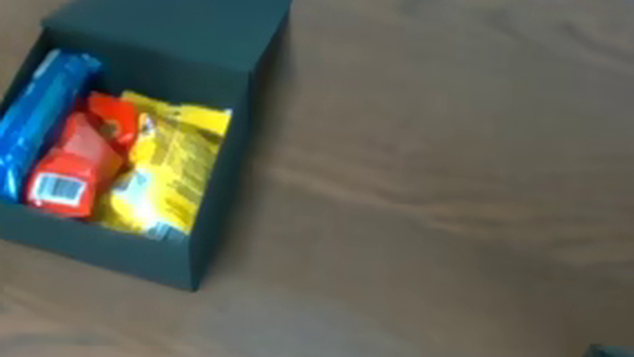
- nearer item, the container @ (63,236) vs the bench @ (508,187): the container
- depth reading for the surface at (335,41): 75 cm
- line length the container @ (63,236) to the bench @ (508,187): 39 cm
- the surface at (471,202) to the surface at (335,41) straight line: 22 cm
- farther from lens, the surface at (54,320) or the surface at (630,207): the surface at (630,207)
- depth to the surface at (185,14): 68 cm
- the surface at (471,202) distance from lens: 66 cm
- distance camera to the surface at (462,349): 59 cm
